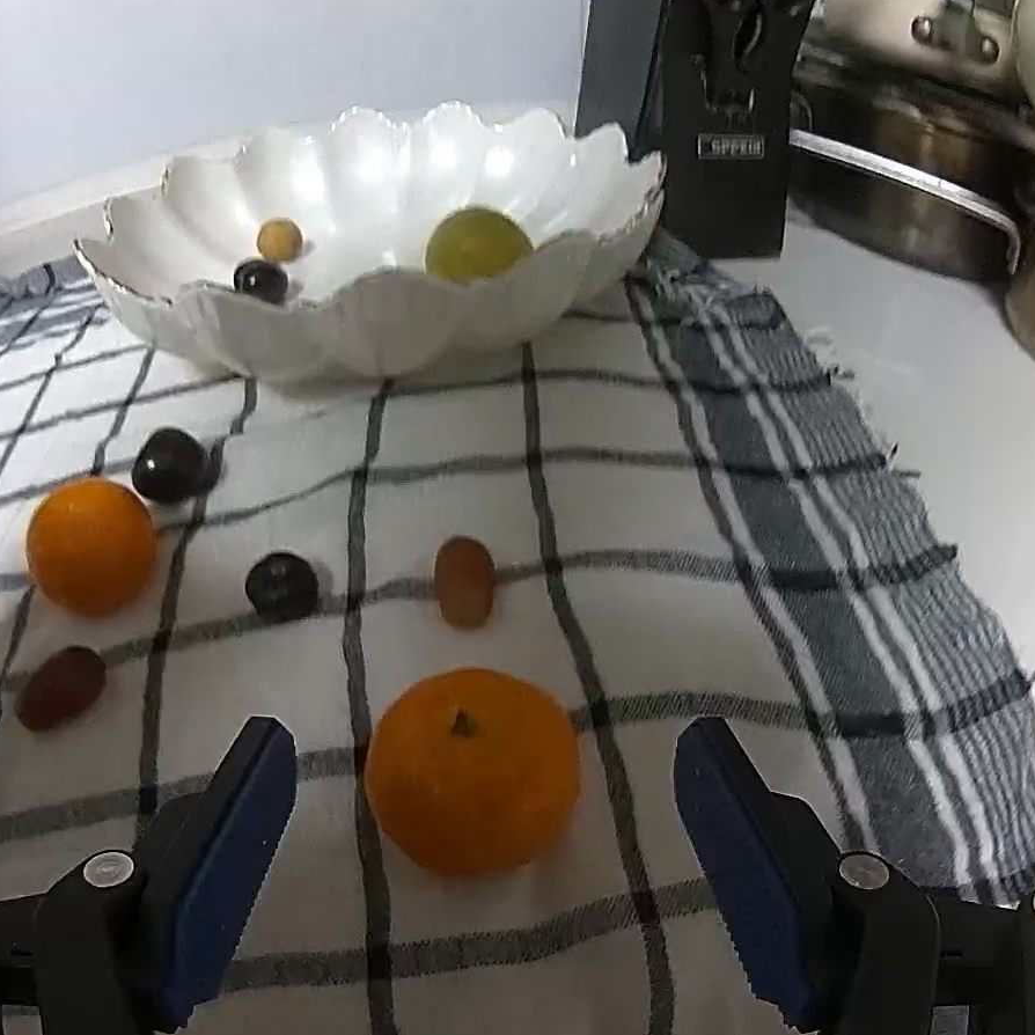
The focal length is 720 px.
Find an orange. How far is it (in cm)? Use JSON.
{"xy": [471, 769], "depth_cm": 13.5}
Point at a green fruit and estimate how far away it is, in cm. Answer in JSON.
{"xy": [477, 241], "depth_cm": 28.7}
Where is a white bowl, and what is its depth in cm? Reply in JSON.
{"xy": [368, 183], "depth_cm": 40.9}
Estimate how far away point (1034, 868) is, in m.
0.130
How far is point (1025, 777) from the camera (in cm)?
14.6
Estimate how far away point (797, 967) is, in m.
0.062
